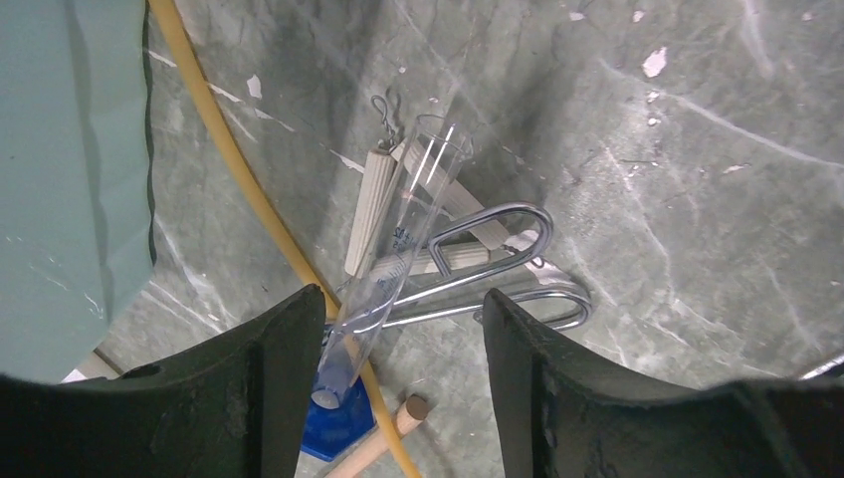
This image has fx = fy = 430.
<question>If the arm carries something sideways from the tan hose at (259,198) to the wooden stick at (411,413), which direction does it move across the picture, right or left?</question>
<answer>Right.</answer>
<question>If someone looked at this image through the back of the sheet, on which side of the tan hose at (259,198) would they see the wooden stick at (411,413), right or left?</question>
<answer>Left.</answer>
